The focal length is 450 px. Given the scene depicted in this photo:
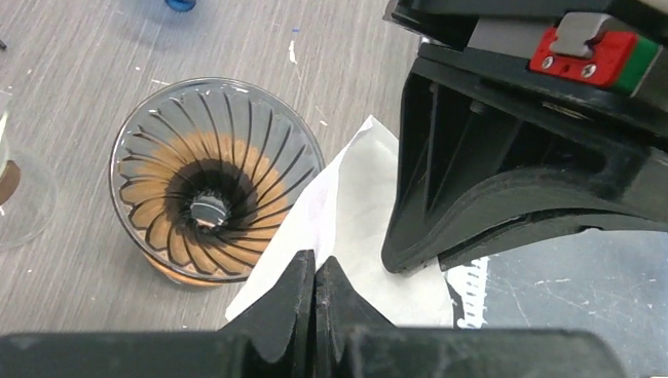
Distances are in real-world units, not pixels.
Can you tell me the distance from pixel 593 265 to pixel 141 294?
0.542 meters

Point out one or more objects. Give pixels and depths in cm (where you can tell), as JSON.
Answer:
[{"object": "coffee filter", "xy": [351, 216]}, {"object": "dripper", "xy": [217, 194], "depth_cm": 29.4}]

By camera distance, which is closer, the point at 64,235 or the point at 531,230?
the point at 531,230

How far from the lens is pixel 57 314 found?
0.345 meters

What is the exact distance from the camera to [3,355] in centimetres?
3.1

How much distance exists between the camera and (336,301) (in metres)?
0.097

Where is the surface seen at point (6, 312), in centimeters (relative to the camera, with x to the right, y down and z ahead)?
(-25.6, 9.7, 33.2)

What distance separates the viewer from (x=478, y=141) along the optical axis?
0.443 feet

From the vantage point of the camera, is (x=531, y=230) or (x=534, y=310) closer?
(x=531, y=230)

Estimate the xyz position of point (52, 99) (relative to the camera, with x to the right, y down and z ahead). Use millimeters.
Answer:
(-253, -81, 392)

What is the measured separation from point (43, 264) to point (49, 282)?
16 mm

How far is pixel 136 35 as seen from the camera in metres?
0.440

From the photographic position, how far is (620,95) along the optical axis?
2.84 inches

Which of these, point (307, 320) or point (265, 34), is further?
point (265, 34)

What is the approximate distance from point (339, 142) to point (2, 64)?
0.323 metres

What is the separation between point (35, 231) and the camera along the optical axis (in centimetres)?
35.5

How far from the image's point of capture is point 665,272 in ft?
2.052

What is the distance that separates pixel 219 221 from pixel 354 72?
0.301 m
